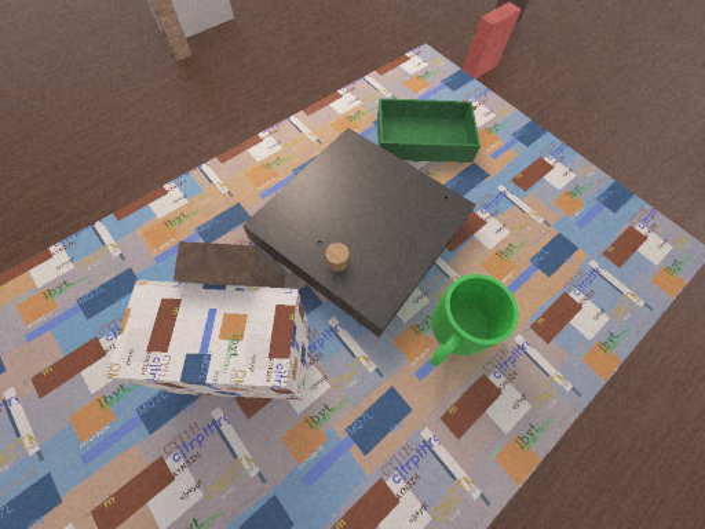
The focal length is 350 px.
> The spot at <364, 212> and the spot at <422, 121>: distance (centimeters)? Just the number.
22.1
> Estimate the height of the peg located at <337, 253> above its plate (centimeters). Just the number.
2.1
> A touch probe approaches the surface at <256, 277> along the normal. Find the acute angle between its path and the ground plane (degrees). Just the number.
1
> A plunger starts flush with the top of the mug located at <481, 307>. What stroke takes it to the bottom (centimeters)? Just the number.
6.5
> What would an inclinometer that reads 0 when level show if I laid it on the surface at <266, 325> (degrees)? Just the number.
0
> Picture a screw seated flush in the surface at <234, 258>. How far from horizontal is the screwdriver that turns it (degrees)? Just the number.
76
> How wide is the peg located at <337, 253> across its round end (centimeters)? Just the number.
2.6
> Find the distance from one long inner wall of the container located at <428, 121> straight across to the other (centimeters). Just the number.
8.4
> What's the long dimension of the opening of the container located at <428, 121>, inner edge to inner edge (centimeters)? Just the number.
13.7
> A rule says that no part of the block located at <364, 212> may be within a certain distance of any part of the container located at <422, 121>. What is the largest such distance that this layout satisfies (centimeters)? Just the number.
0.7
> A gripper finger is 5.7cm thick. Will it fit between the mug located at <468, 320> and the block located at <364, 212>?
No
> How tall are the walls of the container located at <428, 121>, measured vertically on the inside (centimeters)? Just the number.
3.1
